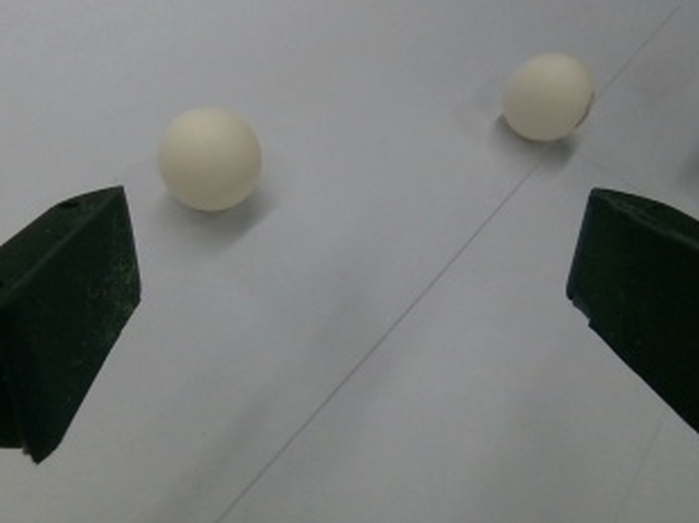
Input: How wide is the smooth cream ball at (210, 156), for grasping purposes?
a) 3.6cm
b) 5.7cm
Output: a
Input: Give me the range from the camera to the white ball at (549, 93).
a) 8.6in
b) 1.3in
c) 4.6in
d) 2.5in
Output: a
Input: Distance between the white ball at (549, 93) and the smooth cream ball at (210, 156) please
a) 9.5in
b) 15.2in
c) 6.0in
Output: c
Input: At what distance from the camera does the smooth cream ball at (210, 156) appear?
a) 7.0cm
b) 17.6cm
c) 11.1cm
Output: b
